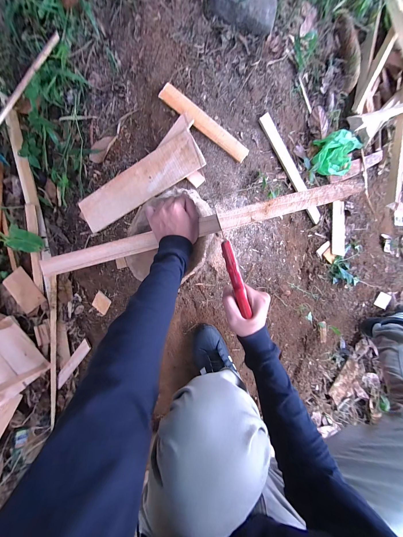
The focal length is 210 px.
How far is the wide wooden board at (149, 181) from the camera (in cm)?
59.5
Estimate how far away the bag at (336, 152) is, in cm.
73.3
